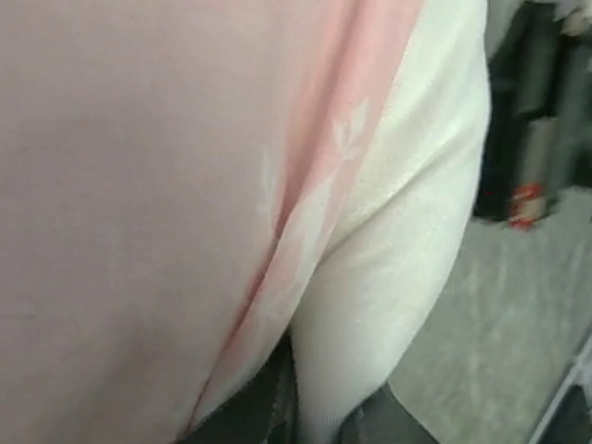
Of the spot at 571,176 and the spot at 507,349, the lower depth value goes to the spot at 571,176.
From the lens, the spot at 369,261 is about 118 millimeters away.
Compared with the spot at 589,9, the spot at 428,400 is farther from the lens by 184 millimeters.
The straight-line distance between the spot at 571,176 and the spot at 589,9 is 72 millimeters.
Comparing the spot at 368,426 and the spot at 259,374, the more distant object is the spot at 259,374.
